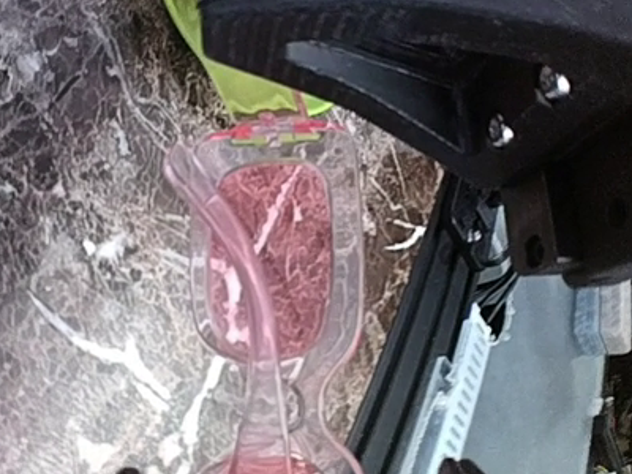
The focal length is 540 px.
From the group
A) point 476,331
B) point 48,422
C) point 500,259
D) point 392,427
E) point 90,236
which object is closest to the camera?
point 48,422

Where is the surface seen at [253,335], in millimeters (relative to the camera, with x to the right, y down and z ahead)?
(-15, 24, 127)

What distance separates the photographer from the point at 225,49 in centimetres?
9.3

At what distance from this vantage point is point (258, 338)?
0.127 metres

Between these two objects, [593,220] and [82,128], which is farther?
[82,128]

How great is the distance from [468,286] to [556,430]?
0.267 meters

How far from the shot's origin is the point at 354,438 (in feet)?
0.967

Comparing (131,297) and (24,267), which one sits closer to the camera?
(24,267)

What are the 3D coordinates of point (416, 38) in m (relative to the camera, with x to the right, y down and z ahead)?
(0.017, -0.032, 0.084)

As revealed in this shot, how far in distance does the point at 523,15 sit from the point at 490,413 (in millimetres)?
412

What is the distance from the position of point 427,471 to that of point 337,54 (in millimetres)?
313

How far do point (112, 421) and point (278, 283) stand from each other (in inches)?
4.30

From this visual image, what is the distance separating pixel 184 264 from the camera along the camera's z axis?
0.752 ft

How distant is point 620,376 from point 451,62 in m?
3.744

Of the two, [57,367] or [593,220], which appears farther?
[57,367]

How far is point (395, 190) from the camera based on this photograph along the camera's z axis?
0.373 meters

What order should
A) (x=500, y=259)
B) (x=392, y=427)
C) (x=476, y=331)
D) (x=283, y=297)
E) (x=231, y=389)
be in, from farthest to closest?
(x=500, y=259), (x=476, y=331), (x=392, y=427), (x=231, y=389), (x=283, y=297)

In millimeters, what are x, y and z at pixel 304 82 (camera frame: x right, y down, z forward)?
(-2, -30, 103)

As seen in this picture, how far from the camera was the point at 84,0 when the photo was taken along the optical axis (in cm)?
20.8

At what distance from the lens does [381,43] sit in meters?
0.106

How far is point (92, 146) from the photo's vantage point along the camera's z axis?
0.203m

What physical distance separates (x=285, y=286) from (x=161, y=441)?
117 mm

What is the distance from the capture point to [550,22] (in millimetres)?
73
